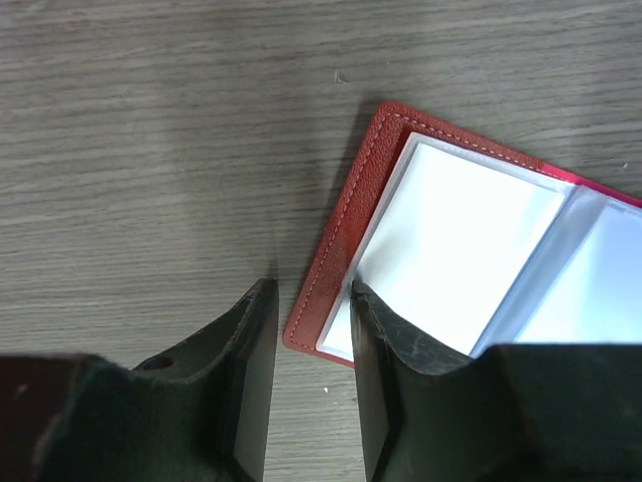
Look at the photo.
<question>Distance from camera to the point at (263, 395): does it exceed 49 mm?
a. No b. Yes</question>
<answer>b</answer>
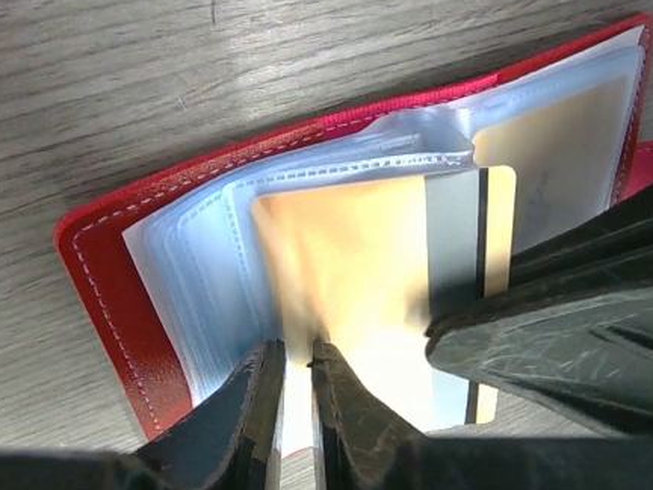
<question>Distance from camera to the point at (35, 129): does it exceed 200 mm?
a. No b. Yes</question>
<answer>a</answer>
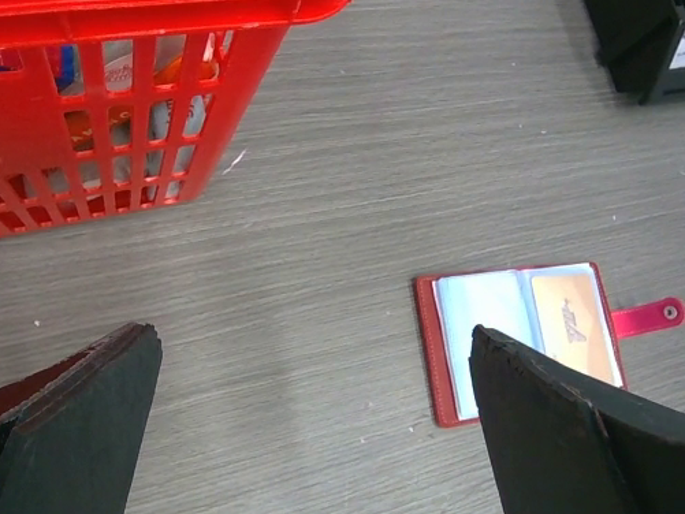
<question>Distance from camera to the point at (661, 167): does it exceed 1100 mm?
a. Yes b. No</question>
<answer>b</answer>
